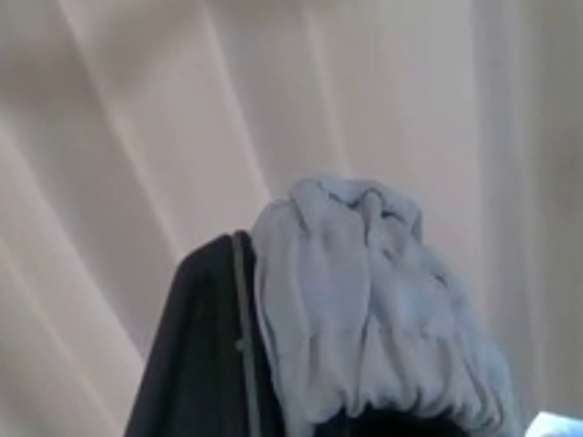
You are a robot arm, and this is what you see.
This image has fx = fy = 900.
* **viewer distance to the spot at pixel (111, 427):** 1033 millimeters
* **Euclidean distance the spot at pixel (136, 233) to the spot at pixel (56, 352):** 168 millimeters
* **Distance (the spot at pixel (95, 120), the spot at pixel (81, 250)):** 119 millimeters
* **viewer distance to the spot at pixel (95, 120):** 801 millimeters
